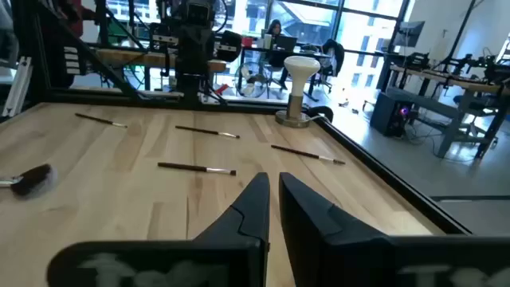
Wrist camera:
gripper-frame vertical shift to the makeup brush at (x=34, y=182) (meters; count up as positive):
-0.12
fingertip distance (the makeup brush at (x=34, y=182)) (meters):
0.39
